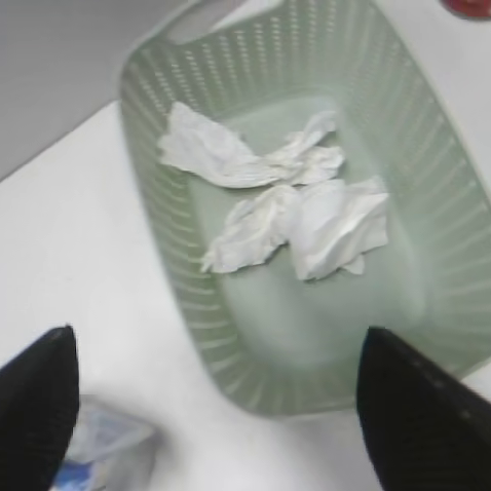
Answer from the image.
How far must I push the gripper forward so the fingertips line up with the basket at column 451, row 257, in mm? 160
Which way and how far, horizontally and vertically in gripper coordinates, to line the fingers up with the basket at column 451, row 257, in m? 0.133 to the right, 0.040 down
